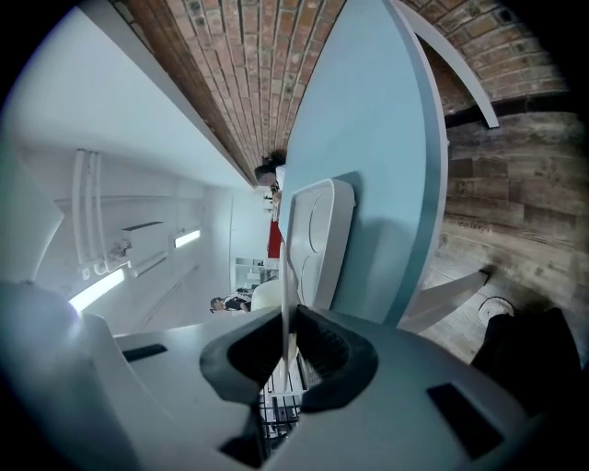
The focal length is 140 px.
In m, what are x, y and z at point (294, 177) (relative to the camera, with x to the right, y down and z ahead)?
(-0.006, -0.307, 0.655)

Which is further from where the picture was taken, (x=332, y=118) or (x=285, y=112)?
(x=285, y=112)

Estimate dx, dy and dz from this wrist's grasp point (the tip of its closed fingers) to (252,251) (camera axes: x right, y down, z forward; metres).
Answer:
(-1.456, 0.381, 4.547)

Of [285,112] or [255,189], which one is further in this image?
[255,189]

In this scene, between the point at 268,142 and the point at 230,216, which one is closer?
the point at 268,142

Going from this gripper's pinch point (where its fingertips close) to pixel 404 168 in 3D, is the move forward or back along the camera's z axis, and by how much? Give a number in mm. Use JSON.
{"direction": "back", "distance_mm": 21}

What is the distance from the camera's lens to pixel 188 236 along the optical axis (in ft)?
9.602

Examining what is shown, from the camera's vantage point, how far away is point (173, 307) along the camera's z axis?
9.252 feet

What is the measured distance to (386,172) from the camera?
4.09 inches

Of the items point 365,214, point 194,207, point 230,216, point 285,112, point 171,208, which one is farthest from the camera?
point 230,216

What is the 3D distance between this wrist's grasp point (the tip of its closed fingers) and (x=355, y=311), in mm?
78

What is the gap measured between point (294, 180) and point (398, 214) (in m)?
0.583

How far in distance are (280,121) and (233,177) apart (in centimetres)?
192.1

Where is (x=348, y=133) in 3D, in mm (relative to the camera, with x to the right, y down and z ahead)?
(78, -155, 170)

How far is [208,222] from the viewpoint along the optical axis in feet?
13.708

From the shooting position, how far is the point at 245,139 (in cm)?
112.7

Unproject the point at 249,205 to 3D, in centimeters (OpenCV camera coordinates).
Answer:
(-143.4, -105.5, 421.7)

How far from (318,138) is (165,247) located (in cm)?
355.0

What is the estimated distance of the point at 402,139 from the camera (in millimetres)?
83

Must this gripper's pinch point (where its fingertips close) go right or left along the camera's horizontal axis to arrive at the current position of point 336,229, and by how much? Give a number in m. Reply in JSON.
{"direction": "right", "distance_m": 0.053}

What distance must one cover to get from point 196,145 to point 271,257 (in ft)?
11.207

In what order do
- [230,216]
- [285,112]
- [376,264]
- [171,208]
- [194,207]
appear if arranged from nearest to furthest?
[376,264] < [285,112] < [171,208] < [194,207] < [230,216]

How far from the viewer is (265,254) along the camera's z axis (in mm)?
4723

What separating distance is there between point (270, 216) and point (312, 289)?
169.69 inches

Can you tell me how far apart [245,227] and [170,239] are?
87.47 inches

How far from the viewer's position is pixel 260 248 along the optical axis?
465.6 centimetres

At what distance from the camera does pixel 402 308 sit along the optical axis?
0.300 feet
